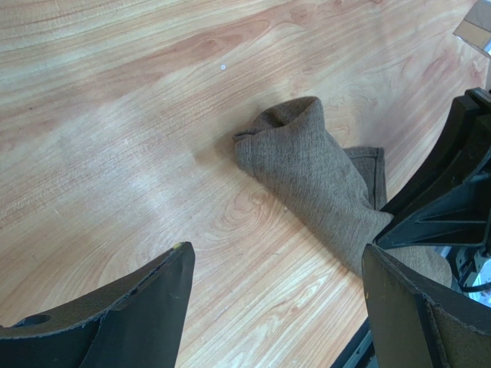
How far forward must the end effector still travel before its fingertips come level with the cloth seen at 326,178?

~9.3 centimeters

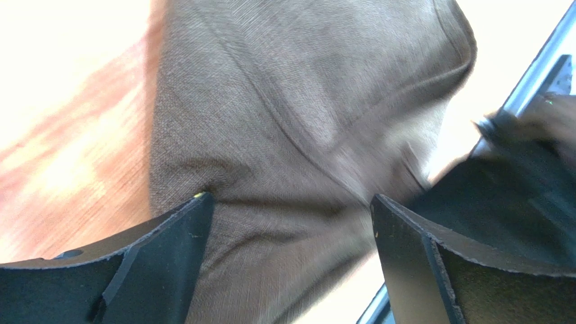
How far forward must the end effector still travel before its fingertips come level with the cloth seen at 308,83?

~7.2 centimeters

